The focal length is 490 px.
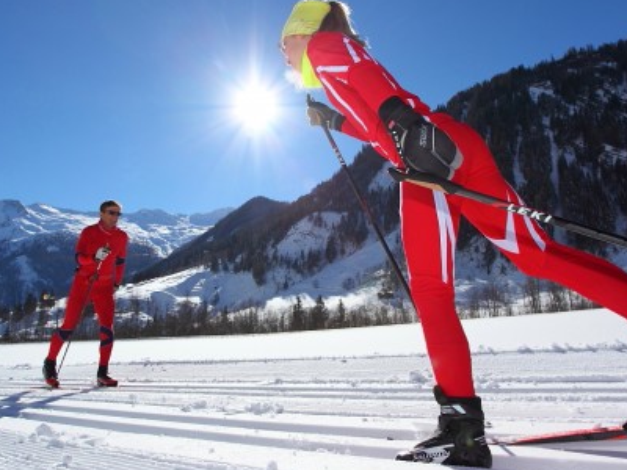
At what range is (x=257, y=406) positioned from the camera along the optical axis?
314cm

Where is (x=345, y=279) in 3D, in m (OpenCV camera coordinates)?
(3.92, 5.32, 58.03)

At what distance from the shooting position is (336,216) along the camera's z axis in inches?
3006

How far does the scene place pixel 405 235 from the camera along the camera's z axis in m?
1.96

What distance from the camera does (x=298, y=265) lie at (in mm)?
72279

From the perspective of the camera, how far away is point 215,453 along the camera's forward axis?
80.4 inches

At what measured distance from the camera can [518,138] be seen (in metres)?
60.7

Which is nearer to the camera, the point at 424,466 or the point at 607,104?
the point at 424,466

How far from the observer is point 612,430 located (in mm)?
1729

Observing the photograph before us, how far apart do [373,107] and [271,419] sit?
5.91 feet

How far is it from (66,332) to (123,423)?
371 centimetres

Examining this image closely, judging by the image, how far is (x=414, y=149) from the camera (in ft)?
5.93

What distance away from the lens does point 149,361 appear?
787cm

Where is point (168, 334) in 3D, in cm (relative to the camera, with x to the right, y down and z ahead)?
(-596, 413, 2067)

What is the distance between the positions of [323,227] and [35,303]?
129 feet

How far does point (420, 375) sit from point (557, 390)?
122cm

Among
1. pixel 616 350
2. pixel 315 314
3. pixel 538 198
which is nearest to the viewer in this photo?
pixel 616 350

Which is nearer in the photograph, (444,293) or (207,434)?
(444,293)

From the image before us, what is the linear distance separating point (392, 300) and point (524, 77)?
161ft

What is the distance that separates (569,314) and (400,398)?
210 inches

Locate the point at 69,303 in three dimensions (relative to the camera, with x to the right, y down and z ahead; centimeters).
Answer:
(-292, 82, 607)

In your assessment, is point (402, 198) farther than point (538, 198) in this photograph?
No

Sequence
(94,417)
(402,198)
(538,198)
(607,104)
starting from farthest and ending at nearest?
(607,104)
(538,198)
(94,417)
(402,198)
